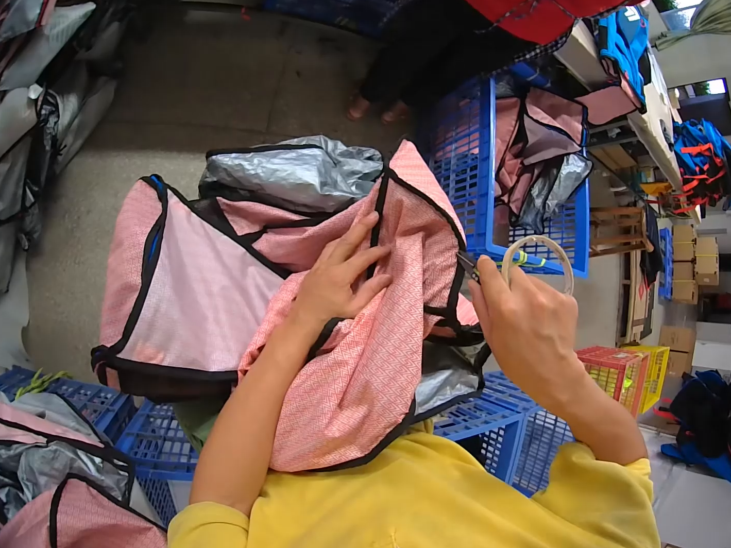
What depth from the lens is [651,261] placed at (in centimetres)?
204.7

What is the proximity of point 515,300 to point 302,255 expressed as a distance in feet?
1.006

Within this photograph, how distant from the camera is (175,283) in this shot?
0.324 meters

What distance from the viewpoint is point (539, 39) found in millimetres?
556

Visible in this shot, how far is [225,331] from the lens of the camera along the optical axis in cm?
36.7

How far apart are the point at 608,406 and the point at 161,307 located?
477 mm

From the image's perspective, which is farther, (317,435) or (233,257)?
(233,257)

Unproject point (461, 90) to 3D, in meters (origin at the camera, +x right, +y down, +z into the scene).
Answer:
(0.340, -0.686, 0.991)

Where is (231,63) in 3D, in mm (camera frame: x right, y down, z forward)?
(-556, -829, 964)

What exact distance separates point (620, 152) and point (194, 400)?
2457 millimetres

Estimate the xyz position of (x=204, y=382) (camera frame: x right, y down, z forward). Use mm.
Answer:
(-202, 132, 339)

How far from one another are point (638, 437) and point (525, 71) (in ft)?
4.250

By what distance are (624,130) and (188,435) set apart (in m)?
2.570

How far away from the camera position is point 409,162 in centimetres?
43.1

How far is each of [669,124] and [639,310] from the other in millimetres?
1630

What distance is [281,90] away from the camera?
41.51 inches

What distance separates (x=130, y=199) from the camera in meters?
0.343

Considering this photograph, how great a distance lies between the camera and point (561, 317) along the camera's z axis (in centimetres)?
22.9

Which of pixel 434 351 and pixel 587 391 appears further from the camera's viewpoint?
pixel 434 351

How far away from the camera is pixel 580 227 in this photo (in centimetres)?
104.1
